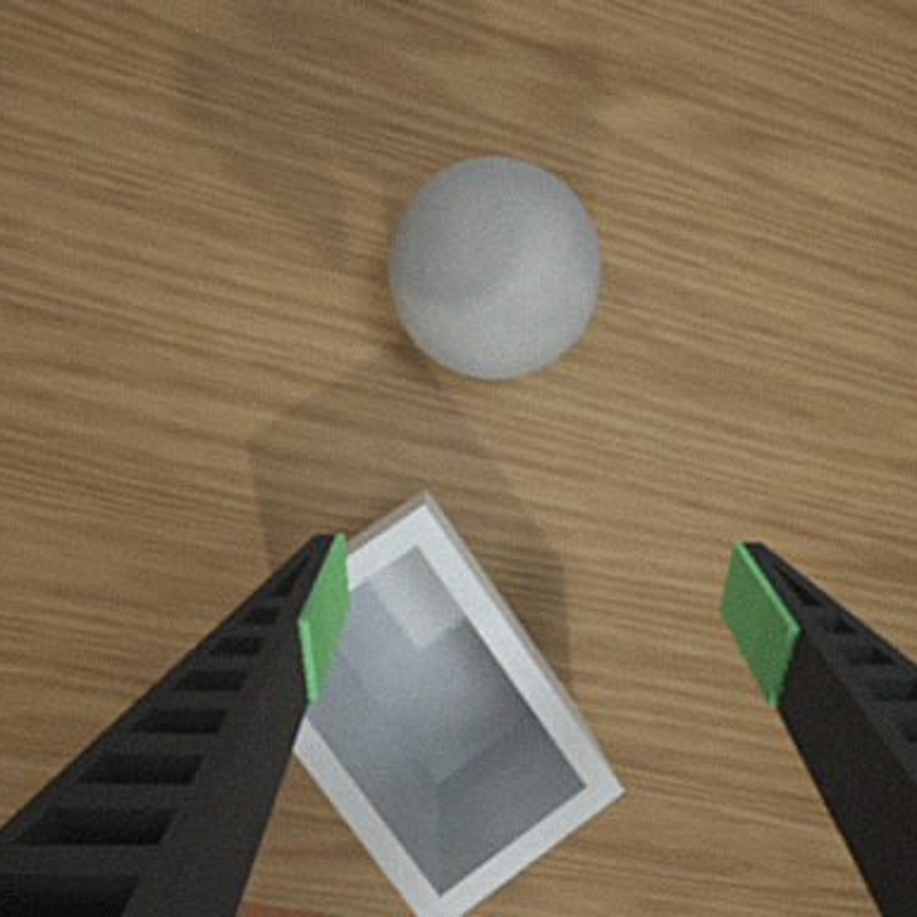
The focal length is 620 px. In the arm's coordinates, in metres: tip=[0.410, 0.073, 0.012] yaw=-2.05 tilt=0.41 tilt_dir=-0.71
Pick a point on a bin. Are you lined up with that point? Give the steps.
Bin: pixel (445, 722)
Going straight down, the gripper lands at: (487, 512)
Gap right in the picture ≈ -0.014 m
Gap up in the picture ≈ -0.077 m
Picture right, in the arm's axes = (cos(yaw), sin(yaw)) = (cos(-2.05), sin(-2.05)) = (-0.461, -0.887)
Picture up, in the arm's axes = (-sin(yaw), cos(yaw)) = (0.887, -0.461)
Move = gap right × picture right + gap up × picture up = -0.014 × (-0.461, -0.887) + (-0.077) × (0.887, -0.461) = (-0.062, 0.048) m
New position = tip + move = (0.410, 0.073) + (-0.062, 0.048) = (0.348, 0.121) m
Length of the move = √((-0.062)² + 0.048²) = 0.078 m
Lined up (within 0.02 m)? 0.078 ≥ 0.02, so no
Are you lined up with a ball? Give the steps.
Ball: pixel (495, 268)
Going straight down, the gripper lands at: (487, 512)
Gap right in the picture ≈ -0.005 m
Gap up in the picture ≈ 0.073 m
Picture right, in the arm's axes = (cos(yaw), sin(yaw)) = (cos(-2.05), sin(-2.05)) = (-0.461, -0.887)
Picture up, in the arm's axes = (-sin(yaw), cos(yaw)) = (0.887, -0.461)
Move = gap right × picture right + gap up × picture up = -0.005 × (-0.461, -0.887) + 0.073 × (0.887, -0.461) = (0.067, -0.029) m
New position = tip + move = (0.410, 0.073) + (0.067, -0.029) = (0.477, 0.044) m
Length of the move = √(0.067² + (-0.029)²) = 0.073 m
Lined up (within 0.02 m)? 0.073 ≥ 0.02, so no
